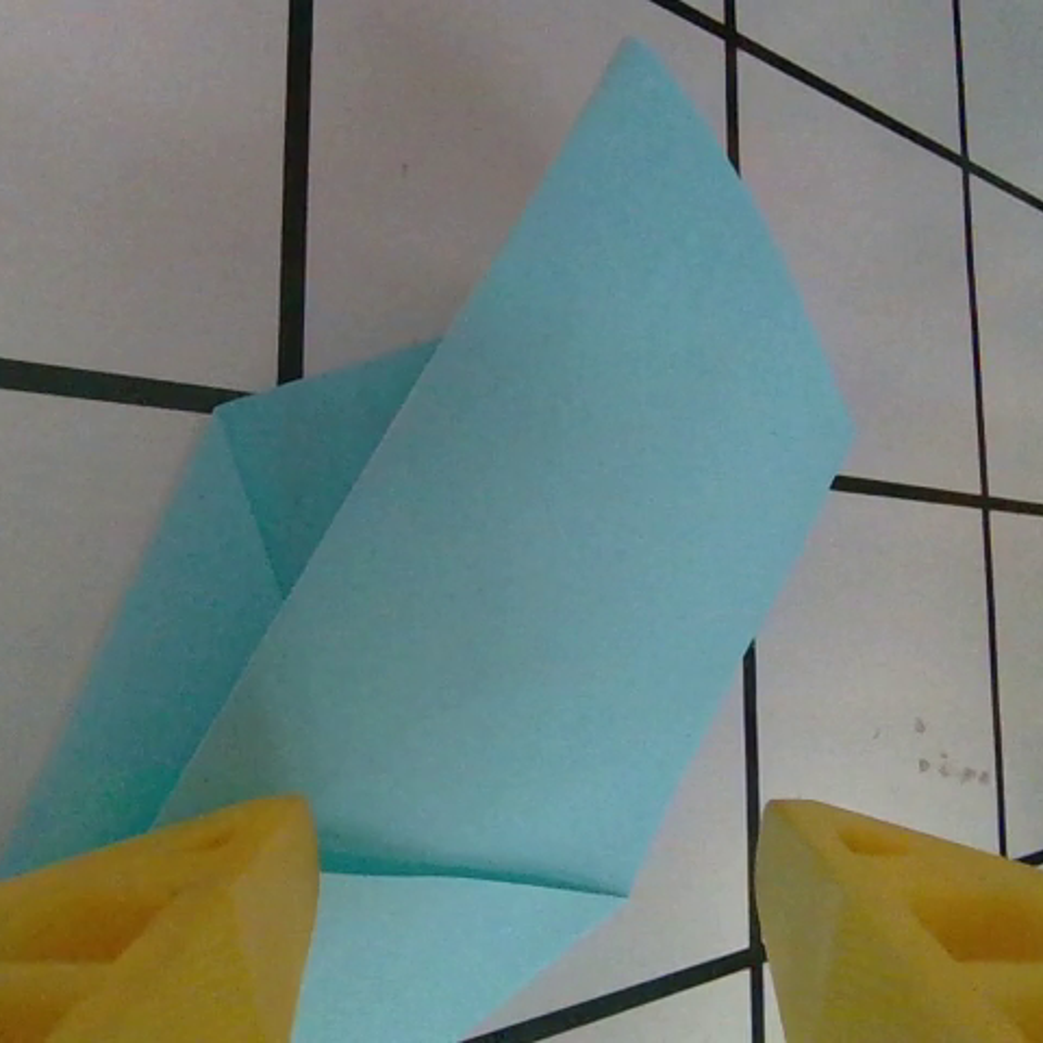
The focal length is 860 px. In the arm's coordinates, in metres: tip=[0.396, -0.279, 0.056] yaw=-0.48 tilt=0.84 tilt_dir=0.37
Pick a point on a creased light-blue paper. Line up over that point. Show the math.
Creased light-blue paper: pixel (407, 674)
Spot straight below the gripper: (387, 794)
Error right in the image ≈ 0.002 m
Error up in the image ≈ 0.017 m
Image right, in the arm's axes = (cos(yaw), sin(yaw)) = (cos(-0.48), sin(-0.48)) = (0.887, -0.462)
Image up, in the arm's axes = (-sin(yaw), cos(yaw)) = (0.462, 0.887)
Move = error right × image right + error up × image up = 0.002 × (0.887, -0.462) + 0.017 × (0.462, 0.887) = (0.010, 0.014) m
Target = tip + move = (0.396, -0.279) + (0.010, 0.014) = (0.406, -0.265) m
Length of the move = √(0.010² + 0.014²) = 0.017 m
Lined up already (within 0.02 m)? 0.017 < 0.02, so yes
